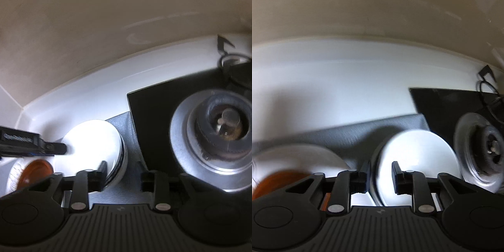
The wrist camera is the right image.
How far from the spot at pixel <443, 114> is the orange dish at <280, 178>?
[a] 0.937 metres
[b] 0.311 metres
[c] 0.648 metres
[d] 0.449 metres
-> [b] 0.311 metres
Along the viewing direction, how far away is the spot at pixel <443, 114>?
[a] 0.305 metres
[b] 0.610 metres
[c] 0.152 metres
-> [a] 0.305 metres
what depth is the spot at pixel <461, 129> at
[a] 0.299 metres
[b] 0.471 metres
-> [a] 0.299 metres
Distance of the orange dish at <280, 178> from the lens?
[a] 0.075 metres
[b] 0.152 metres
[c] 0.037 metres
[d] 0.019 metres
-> [b] 0.152 metres
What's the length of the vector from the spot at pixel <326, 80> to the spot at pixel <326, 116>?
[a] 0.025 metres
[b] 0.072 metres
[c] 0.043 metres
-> [b] 0.072 metres
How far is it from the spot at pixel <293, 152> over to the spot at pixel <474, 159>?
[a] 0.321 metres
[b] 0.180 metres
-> [a] 0.321 metres
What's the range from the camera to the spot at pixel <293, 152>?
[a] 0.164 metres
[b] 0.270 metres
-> [a] 0.164 metres
